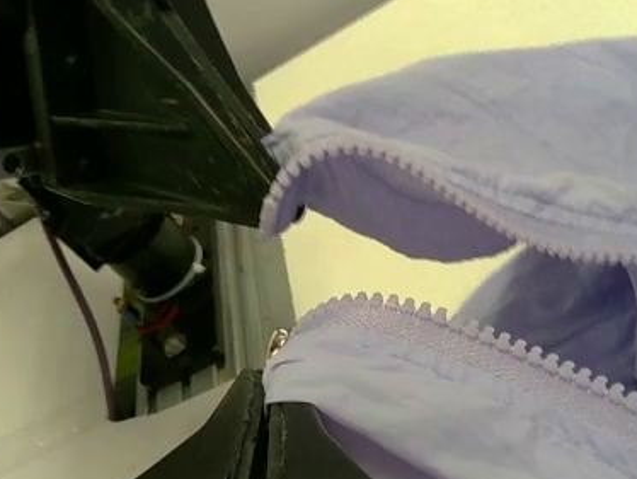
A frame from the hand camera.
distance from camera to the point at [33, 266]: 714 millimetres
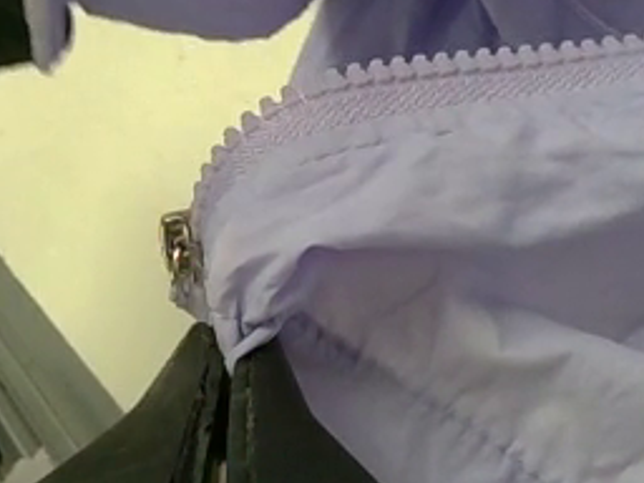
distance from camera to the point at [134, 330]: 406 millimetres
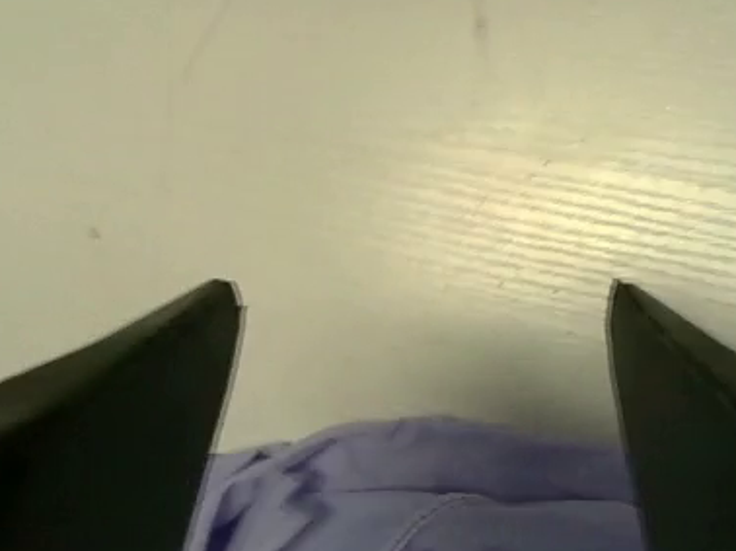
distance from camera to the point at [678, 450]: 102 millimetres
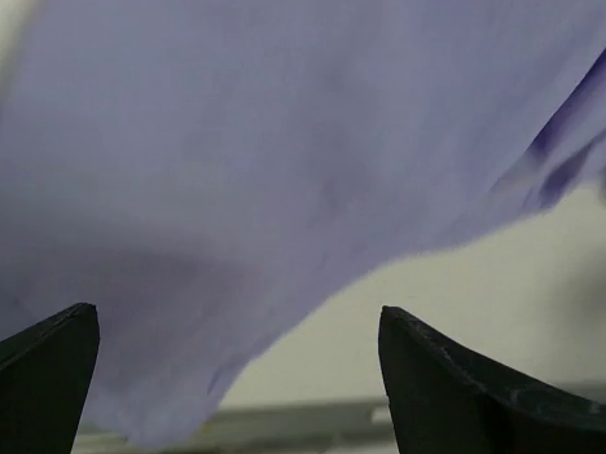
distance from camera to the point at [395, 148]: 251 millimetres
